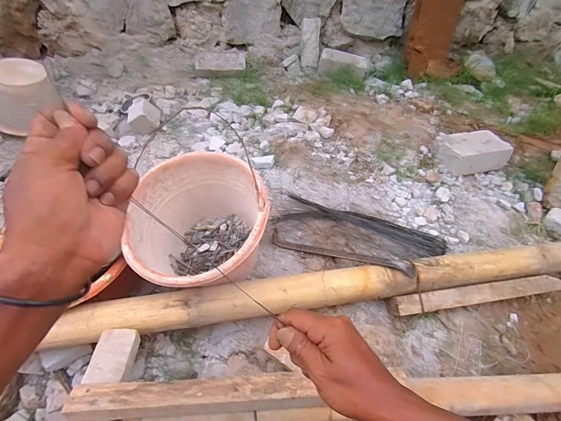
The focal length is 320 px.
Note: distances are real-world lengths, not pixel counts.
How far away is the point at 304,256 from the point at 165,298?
0.300 meters

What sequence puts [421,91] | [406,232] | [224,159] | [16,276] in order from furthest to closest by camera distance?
[421,91] > [406,232] > [224,159] > [16,276]

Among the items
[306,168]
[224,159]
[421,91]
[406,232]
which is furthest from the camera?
[421,91]

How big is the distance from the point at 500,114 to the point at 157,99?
1.298 m

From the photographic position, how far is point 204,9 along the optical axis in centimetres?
134.7

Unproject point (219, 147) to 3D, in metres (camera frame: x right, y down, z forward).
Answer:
(-0.196, -0.201, 1.040)

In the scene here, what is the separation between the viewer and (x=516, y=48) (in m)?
1.605

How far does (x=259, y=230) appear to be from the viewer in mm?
556

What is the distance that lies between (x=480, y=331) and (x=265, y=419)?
0.482 metres

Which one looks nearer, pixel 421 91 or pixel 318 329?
pixel 318 329

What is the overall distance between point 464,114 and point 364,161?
0.543 meters

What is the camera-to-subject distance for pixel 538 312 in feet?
2.373

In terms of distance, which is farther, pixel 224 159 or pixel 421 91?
pixel 421 91

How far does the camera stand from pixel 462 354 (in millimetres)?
643

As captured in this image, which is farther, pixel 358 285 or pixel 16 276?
pixel 358 285

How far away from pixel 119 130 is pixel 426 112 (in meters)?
1.110

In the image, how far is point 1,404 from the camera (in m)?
0.564

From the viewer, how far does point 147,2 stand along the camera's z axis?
1.300 metres

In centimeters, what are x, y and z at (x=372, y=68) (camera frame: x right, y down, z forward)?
(40.5, -62.6, 142.4)

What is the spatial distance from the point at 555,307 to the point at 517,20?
4.783ft

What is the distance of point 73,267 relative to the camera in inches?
8.57

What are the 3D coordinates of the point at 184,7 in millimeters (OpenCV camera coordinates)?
(-396, -835, 1335)

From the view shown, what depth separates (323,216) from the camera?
0.771 metres
